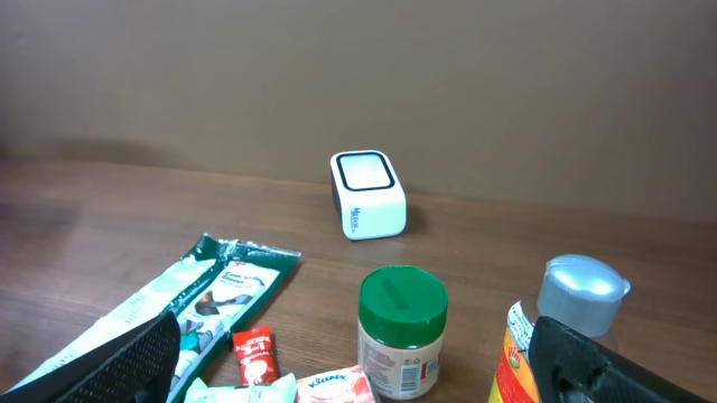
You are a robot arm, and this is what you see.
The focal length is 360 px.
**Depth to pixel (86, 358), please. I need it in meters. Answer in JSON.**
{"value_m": 0.068}

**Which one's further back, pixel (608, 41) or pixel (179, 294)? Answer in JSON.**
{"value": "pixel (608, 41)"}

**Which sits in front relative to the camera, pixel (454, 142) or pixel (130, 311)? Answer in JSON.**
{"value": "pixel (130, 311)"}

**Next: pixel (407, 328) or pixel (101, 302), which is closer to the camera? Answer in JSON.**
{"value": "pixel (407, 328)"}

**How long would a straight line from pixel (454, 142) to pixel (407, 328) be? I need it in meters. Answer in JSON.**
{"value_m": 0.403}

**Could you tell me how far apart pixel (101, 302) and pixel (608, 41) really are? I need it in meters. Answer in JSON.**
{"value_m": 0.687}

